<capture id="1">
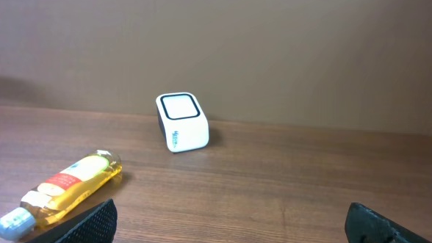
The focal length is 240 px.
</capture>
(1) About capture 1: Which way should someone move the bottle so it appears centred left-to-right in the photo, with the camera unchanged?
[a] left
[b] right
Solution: [b] right
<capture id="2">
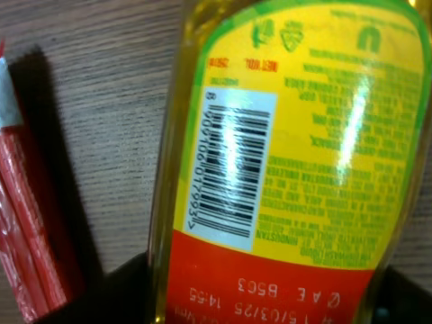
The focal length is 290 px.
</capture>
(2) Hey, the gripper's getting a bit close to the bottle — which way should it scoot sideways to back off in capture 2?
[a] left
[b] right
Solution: [a] left
